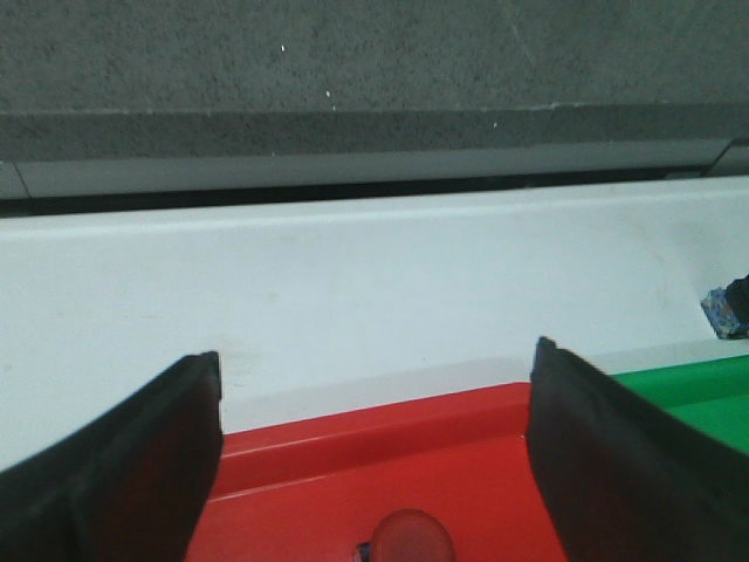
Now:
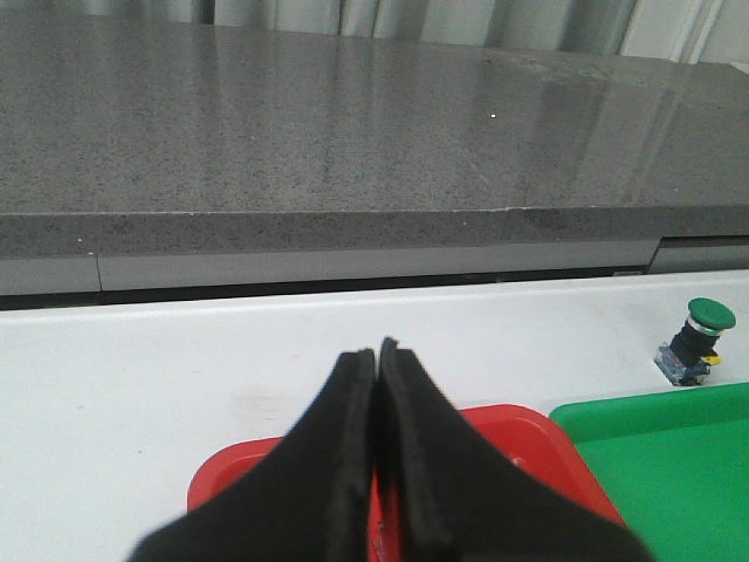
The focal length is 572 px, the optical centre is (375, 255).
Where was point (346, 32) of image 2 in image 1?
out of view
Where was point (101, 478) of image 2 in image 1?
hidden
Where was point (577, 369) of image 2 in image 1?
[609, 315]
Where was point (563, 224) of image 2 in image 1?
[622, 124]
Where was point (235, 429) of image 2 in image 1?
hidden
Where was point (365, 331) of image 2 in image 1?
[358, 259]
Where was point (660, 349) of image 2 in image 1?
[711, 293]
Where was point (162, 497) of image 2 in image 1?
hidden
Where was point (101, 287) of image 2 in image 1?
[28, 194]
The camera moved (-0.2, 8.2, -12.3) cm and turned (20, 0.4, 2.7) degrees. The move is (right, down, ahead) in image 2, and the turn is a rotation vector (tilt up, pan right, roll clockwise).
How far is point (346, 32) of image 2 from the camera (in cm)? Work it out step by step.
Match in image 1: out of view, so can't triangulate
Depth: about 103.0 cm
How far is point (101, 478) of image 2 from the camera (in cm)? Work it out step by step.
Match in image 1: hidden, so can't triangulate
Depth: about 38.3 cm
